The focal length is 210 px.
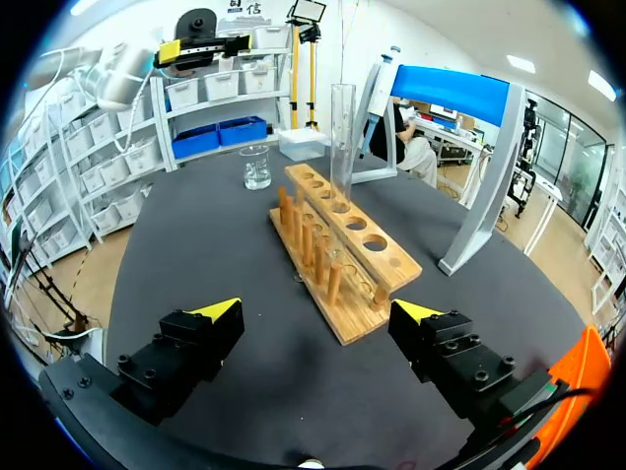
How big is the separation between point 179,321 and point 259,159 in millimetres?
380

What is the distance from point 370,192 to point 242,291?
31.4 centimetres

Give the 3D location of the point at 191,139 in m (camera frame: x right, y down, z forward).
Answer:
(-0.987, -0.763, 1.345)

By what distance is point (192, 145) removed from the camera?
1.387 metres

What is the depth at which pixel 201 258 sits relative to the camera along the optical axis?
0.908 ft

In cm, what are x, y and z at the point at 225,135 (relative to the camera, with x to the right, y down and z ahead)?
(-73.0, -81.5, 146.8)

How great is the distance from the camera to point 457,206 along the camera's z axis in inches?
14.89

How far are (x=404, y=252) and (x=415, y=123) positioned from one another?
1.891 metres

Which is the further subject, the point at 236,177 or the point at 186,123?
the point at 186,123

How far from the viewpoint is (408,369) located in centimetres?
15.6

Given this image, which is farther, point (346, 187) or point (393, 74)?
point (393, 74)

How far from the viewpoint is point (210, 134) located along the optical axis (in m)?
1.394

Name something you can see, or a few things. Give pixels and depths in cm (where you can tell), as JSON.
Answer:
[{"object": "wooden rack", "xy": [337, 251], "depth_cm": 26.1}, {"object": "glass beaker", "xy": [256, 166]}, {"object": "clear test tube", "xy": [341, 138]}, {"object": "pipette", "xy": [390, 60], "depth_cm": 23.8}]

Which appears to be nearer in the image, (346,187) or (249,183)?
(346,187)

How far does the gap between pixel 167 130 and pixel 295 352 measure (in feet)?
6.115

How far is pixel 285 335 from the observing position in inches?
7.66

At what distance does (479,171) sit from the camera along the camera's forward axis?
1270 millimetres

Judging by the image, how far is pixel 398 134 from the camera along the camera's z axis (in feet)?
4.419
